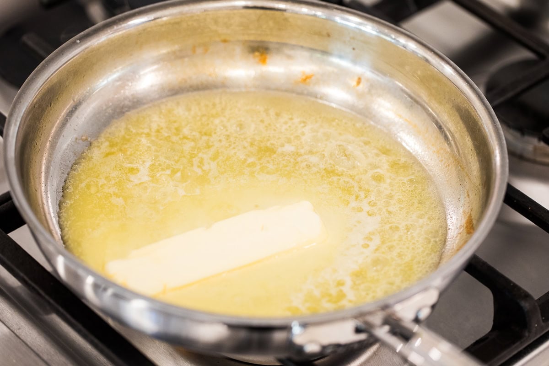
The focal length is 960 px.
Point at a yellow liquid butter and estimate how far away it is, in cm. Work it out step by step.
Position in the image: (248, 176)
Endpoints: (69, 173), (445, 225)
Span in pixels = sqrt((445 - 69)^2 + (225 - 173)^2) = 380 px
Real span ≈ 21.4 cm
Distance = focal length * real span / span in pixels = 960 * 21.4 / 380 = 54.1 cm
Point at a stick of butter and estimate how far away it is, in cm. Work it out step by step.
Position in the image: (217, 248)
Endpoints: (113, 278), (319, 217)
Span in pixels = sqrt((319 - 113)^2 + (278 - 217)^2) = 215 px
Real span ≈ 11.0 cm
Distance = focal length * real span / span in pixels = 960 * 11.0 / 215 = 49.1 cm
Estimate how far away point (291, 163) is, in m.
0.56
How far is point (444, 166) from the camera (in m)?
0.57
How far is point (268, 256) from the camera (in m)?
0.49
